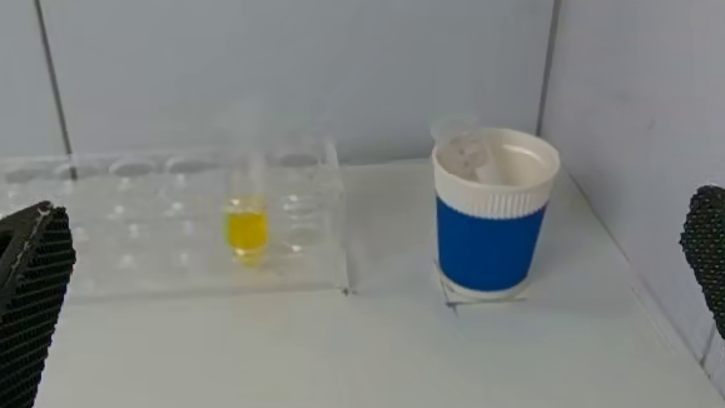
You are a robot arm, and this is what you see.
**Question:** For a two-finger grasp, how wide is the blue paper cup?
**Answer:** 0.063 metres.

**Question:** What's the end-to-end length of the blue paper cup?
**Answer:** 0.108 metres.

